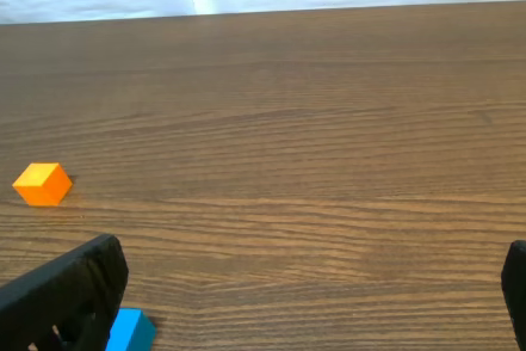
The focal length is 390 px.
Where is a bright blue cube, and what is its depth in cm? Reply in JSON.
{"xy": [132, 331], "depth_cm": 21.7}
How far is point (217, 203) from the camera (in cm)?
32.1
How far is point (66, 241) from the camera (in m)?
0.301
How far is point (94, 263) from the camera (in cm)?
8.6
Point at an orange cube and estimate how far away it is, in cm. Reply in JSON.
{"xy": [43, 183], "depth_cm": 32.0}
